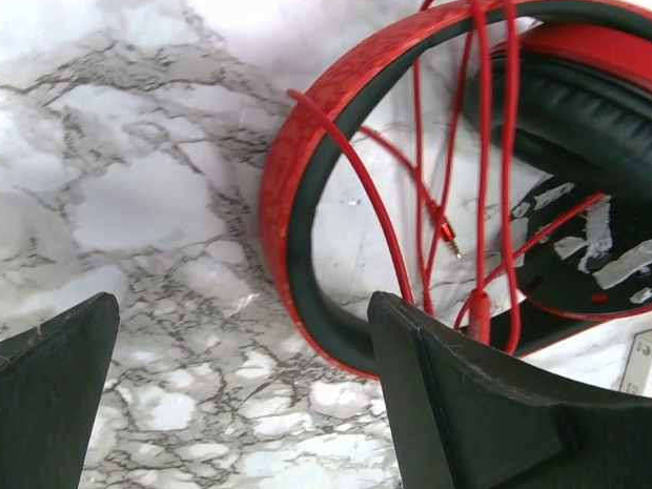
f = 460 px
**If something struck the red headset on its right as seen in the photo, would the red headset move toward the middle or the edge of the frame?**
the middle

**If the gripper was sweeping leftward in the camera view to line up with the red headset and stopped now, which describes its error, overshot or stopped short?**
overshot

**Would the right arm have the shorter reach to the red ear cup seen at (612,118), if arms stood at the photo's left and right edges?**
yes

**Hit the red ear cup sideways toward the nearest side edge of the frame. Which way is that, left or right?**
right

